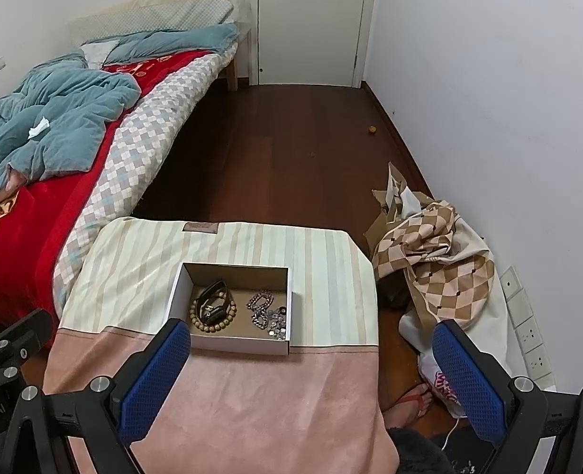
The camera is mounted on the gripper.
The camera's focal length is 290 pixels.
- Guess how far the spot at x=189, y=126 is from the lens. Use cm. Just the number.
= 173
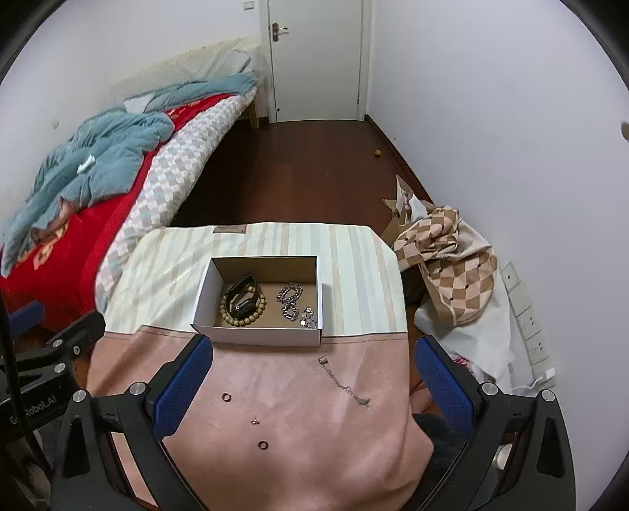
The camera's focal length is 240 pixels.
- Guess how far the spot at x=371, y=432 is from the lens. Use cm. Just the number.
= 27
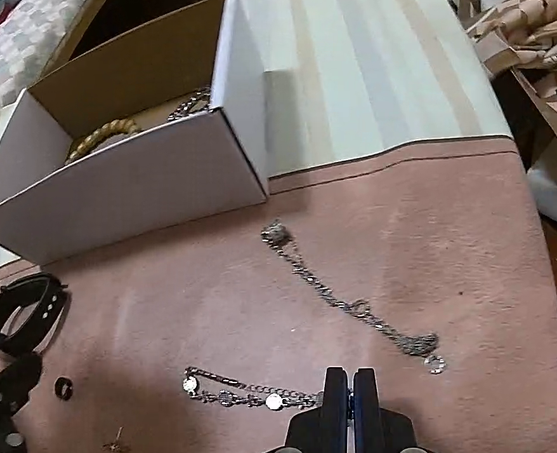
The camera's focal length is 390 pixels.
- Guess how far the spot at x=377, y=144 is from the lens. Use cm. Just the number.
= 21
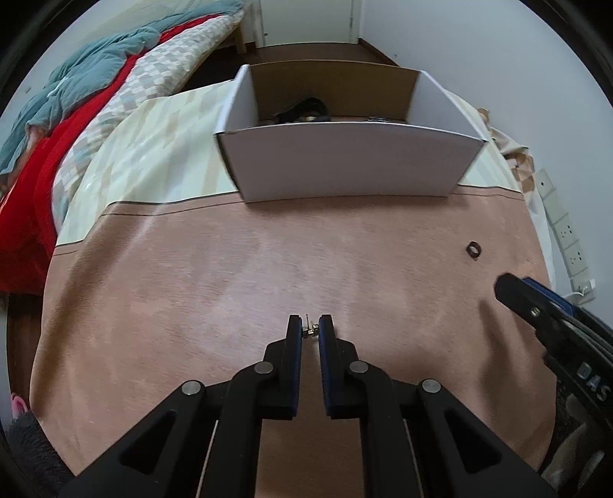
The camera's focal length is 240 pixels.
- Guess how far the spot at x=374, y=118 is from the lens. Use cm. Just the number.
= 22
